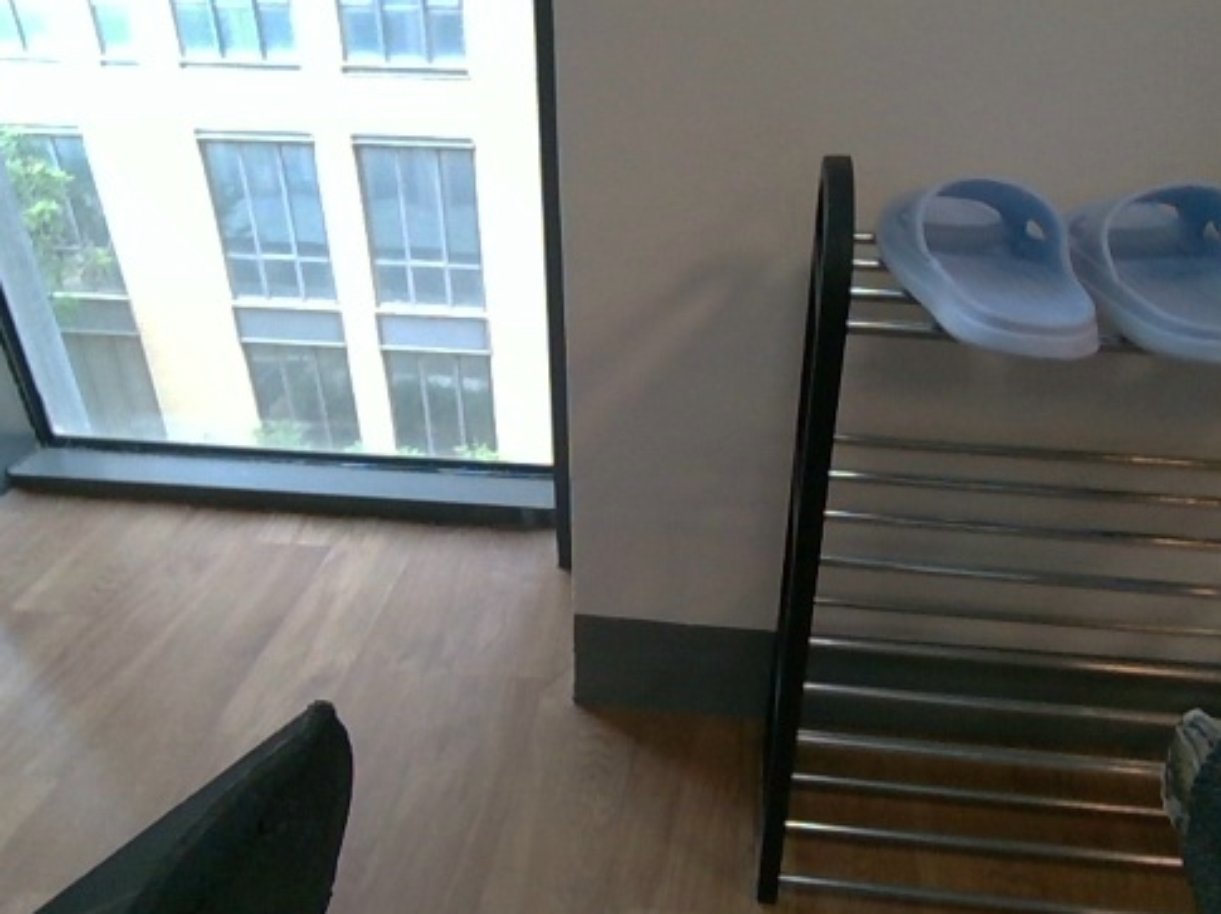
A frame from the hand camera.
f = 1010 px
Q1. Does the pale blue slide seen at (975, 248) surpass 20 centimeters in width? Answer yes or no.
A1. No.

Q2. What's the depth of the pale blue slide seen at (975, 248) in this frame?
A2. About 593 millimeters.

